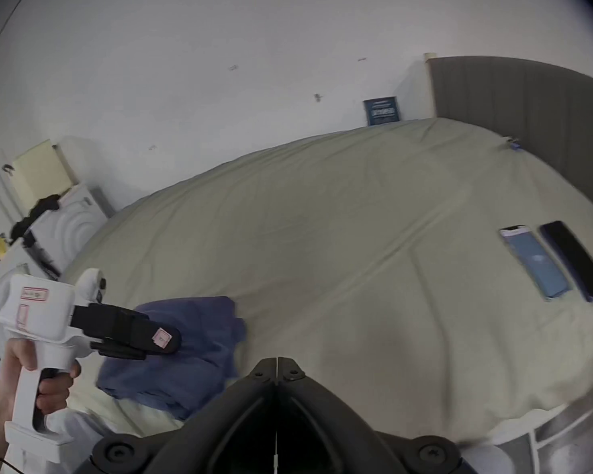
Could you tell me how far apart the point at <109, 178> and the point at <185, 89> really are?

Just about 86.9 cm.

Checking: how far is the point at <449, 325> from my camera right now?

Depth: 20.5 cm.

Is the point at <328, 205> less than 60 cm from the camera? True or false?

true

